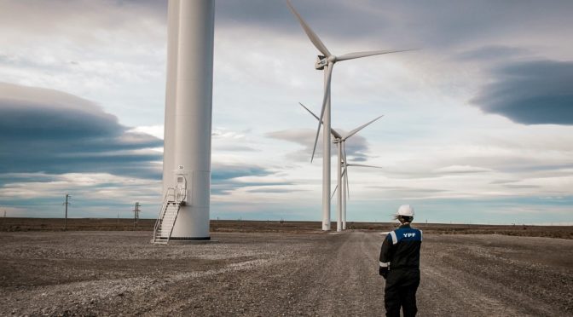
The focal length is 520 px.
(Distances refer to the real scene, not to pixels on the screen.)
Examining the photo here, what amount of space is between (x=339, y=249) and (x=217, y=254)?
10632 millimetres

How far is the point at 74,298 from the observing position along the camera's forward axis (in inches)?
573

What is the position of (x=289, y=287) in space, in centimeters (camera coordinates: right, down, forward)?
(10, 436, 1753)

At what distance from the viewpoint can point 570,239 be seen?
71.2 meters

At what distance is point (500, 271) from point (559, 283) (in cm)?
402

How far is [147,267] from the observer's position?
2422cm

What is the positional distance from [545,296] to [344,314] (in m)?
8.16

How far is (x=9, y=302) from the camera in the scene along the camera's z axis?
14227mm

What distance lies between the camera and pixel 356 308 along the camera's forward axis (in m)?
13.4

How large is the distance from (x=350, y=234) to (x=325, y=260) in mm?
48617

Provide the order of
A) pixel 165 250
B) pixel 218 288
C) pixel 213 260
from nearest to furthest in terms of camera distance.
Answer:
1. pixel 218 288
2. pixel 213 260
3. pixel 165 250

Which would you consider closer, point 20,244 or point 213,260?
point 213,260

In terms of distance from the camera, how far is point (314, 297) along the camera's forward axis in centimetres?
1522

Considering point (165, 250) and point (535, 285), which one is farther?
point (165, 250)

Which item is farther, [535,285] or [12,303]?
[535,285]

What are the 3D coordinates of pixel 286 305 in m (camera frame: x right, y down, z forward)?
(-0.01, 3.96, 13.99)

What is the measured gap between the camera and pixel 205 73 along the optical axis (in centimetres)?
4334

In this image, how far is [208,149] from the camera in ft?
142

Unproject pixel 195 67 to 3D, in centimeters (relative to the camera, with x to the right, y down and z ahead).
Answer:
(-750, -750, 4291)

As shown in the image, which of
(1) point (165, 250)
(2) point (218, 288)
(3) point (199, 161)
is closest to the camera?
(2) point (218, 288)

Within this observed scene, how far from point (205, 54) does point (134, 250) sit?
1756 centimetres

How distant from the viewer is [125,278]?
776 inches

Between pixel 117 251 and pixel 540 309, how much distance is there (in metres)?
26.8
